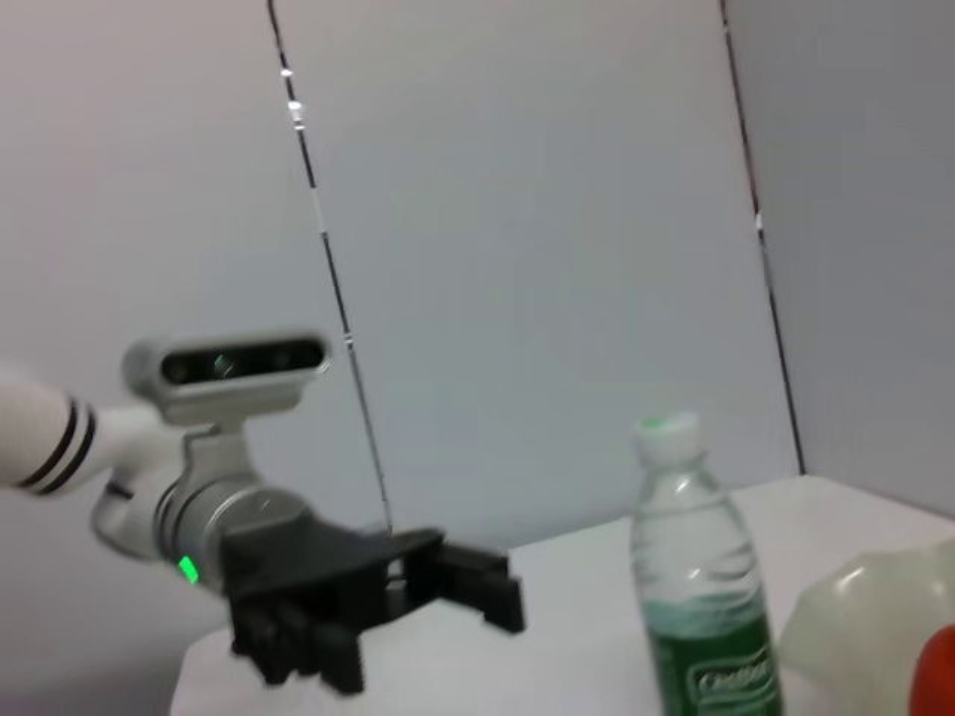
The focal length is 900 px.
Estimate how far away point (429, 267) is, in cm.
81.7
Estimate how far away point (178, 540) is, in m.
0.46
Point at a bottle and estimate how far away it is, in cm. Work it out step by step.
Pixel: (697, 582)
Edge pixels: (636, 583), (755, 559)
Size in pixels = √((755 - 636)² + (583 - 559)²) = 121 px
Real size ≈ 5.6 cm
Distance from the camera = focal length × real size / size in pixels = 900 × 5.6 / 121 = 41.7 cm
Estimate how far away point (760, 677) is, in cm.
41.9
